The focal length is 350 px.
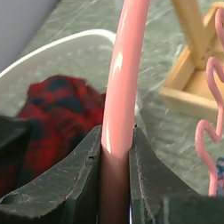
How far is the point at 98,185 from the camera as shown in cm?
11.5

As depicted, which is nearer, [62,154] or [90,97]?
[62,154]

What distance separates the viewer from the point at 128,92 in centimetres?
12.2

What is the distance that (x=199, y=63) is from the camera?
645mm

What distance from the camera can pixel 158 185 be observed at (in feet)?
0.284

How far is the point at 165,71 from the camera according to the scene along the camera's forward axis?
70.4 centimetres

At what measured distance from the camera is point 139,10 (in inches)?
5.26

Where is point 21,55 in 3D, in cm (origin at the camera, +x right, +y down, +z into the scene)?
(-25.0, -15.8, 97.9)

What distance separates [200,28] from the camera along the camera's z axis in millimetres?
599

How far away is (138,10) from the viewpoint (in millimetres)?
133

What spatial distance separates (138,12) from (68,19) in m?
0.871

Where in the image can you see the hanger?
(122,59)

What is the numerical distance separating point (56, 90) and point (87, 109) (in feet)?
0.289

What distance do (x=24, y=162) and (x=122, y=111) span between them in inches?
14.27

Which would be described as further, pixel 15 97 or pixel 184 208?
pixel 15 97

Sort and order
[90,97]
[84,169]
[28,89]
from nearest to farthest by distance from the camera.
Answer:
[84,169], [90,97], [28,89]

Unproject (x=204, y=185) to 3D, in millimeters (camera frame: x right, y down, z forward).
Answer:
(143, 113, 541)

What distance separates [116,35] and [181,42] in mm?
627
